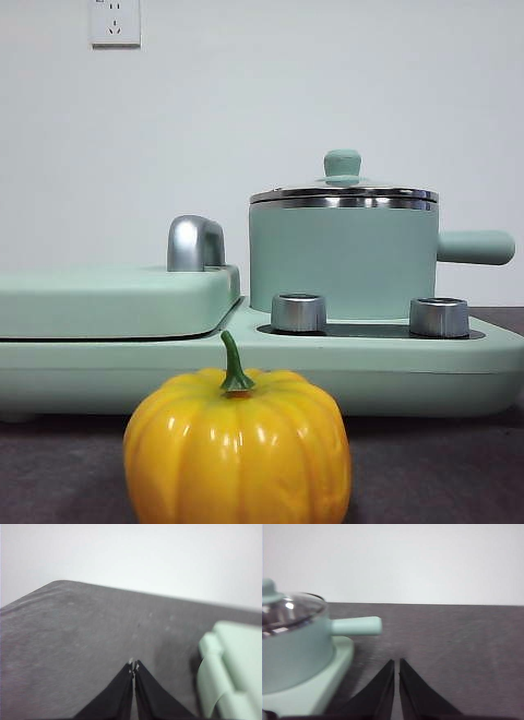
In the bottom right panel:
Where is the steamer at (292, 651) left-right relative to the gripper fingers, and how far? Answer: Just about 134 millimetres to the left.
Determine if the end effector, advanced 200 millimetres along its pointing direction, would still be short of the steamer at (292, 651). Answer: Nope.
